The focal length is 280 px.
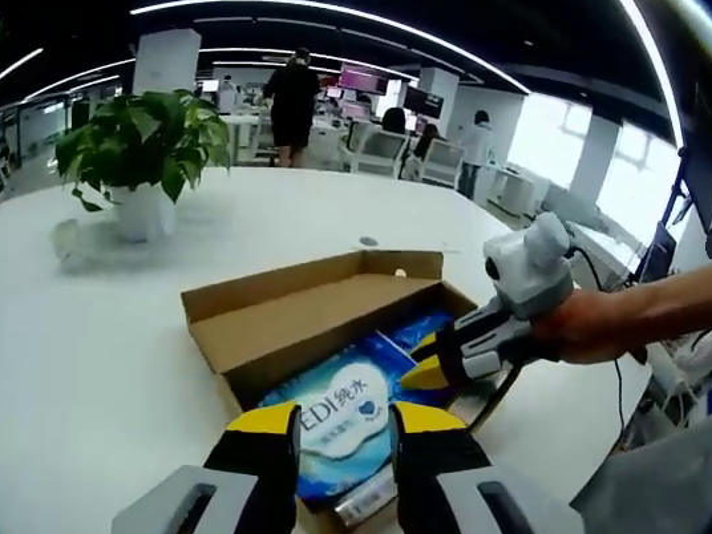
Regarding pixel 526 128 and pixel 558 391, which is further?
pixel 526 128

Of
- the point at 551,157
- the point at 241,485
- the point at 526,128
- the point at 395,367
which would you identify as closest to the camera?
the point at 241,485

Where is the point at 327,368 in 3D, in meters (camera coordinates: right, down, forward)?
(-0.027, 0.098, 0.259)

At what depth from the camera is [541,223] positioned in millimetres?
182

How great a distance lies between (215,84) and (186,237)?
20.130 feet

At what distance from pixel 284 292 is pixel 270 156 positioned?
2939 millimetres

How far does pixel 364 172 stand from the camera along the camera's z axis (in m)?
2.656

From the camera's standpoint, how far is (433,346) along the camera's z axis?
0.272m

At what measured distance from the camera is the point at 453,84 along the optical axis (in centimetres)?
545.0

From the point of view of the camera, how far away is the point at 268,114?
2596 millimetres

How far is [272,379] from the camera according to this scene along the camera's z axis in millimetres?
224

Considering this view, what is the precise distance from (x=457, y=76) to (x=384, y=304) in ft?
23.963

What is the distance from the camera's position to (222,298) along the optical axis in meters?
0.319

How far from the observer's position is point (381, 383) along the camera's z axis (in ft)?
0.841

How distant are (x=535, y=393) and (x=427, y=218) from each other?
60.4 centimetres

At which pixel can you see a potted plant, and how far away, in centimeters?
(145,152), 32.7 centimeters

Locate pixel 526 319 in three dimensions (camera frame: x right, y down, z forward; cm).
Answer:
(14.6, 4.3, 20.4)

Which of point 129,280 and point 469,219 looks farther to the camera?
point 469,219
